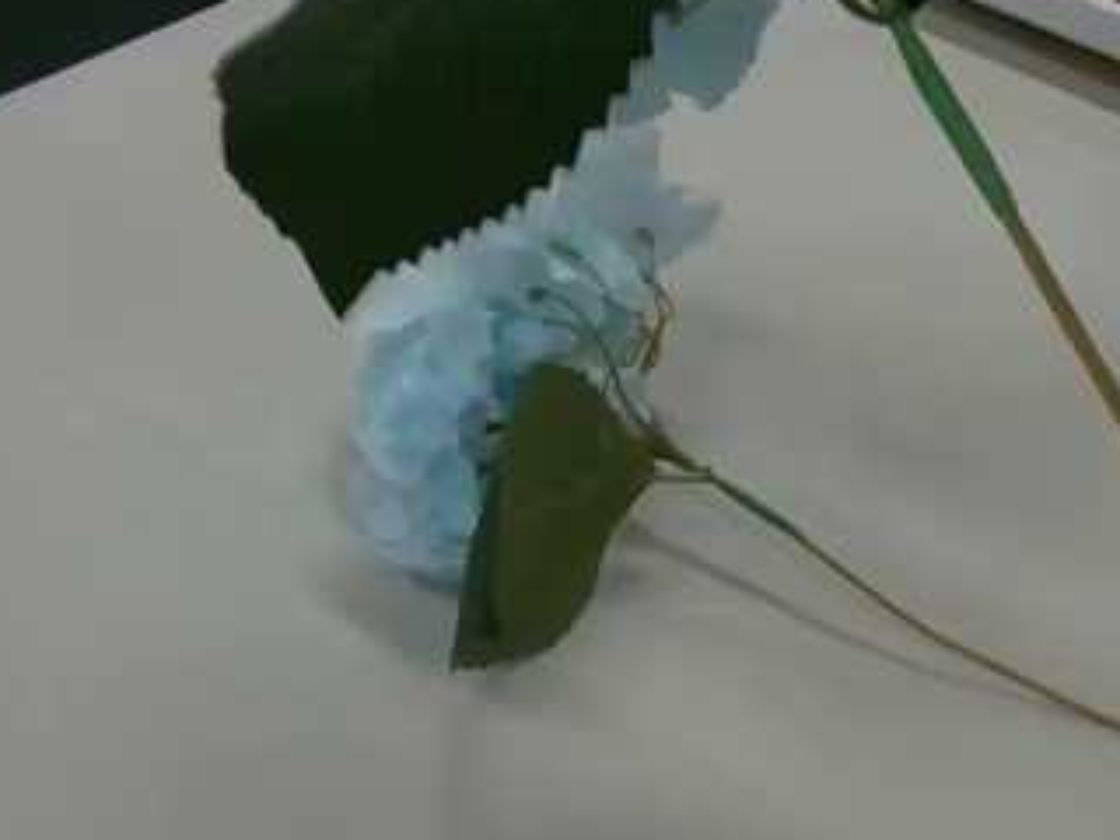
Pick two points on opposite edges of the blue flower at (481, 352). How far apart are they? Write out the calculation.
True size: about 15.4 cm
Edges: (355, 514), (653, 134)
Size in the image = sqrt((653 - 355)^2 + (514 - 134)^2) = 483 px
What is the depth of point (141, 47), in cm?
58.5
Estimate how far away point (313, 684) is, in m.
0.386
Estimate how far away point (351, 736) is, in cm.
37.7
